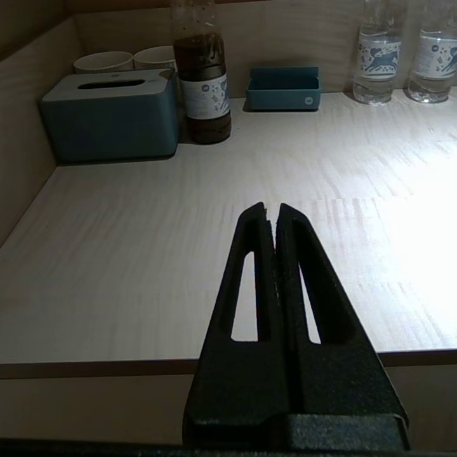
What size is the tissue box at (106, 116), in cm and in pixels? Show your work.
Physical size: about 16.7 cm
Endpoints: (43, 121), (176, 112)
Apparent size = sqrt((176 - 43)^2 + (121 - 112)^2) = 133 px
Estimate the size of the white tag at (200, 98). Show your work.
Physical size: about 5.8 cm
Endpoints: (184, 100), (227, 96)
Apparent size = sqrt((227 - 184)^2 + (100 - 96)^2) = 43 px
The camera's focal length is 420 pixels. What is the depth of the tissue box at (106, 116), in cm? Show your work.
Depth = focal length * physical size / apparent size = 420 * 16.7 / 133 = 52.7 cm
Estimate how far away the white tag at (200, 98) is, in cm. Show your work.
Depth = focal length * physical size / apparent size = 420 * 5.8 / 43 = 56.7 cm
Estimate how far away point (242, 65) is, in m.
0.677
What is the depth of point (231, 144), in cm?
57.7
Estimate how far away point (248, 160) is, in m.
0.541
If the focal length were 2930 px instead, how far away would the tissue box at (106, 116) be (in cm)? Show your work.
Depth = focal length * physical size / apparent size = 2930 * 16.7 / 133 = 367.9 cm
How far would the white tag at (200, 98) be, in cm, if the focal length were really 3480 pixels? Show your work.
Depth = focal length * physical size / apparent size = 3480 * 5.8 / 43 = 469.4 cm
